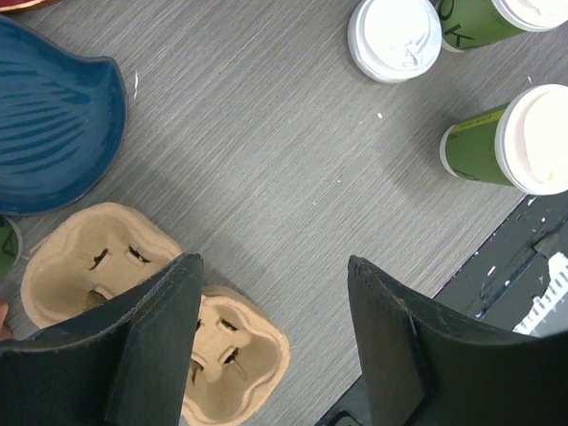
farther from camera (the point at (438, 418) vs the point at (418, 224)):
The point at (418, 224)
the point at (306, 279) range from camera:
39.1 cm
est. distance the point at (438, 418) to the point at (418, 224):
36.1 cm
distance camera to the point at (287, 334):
39.2 cm
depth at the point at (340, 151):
38.6 cm
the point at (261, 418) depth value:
39.5 cm
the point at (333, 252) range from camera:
39.4 cm
